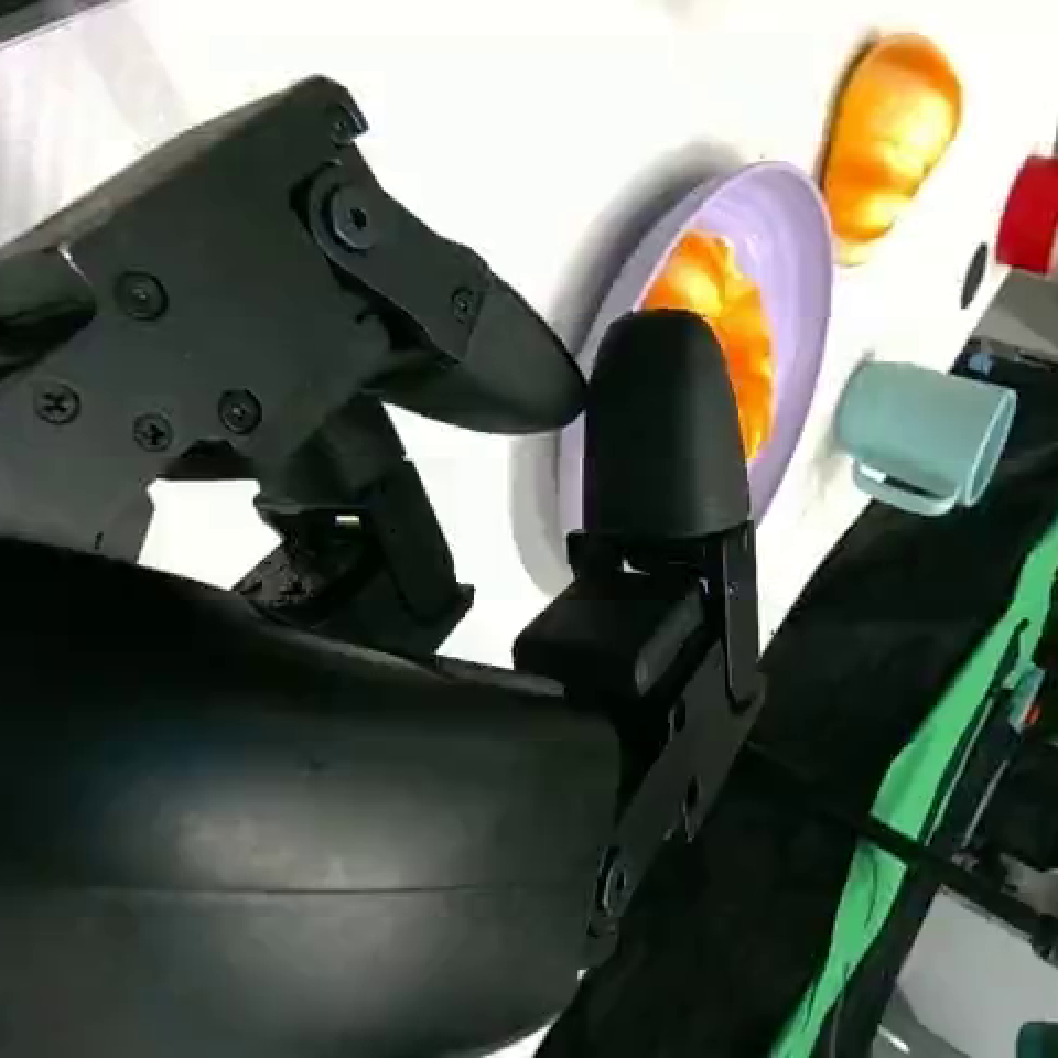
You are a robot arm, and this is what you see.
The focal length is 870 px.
Swinging the camera left or right would put the mug closer to the centre of view. Which is it? right
Which half of a non-mirrored copy of this photo contains the mug, left or right? right
Suppose a fan blew on the plate at pixel [799, 221] from the side that faces away from the centre of the picture. Which way would it get pushed, right or left? left
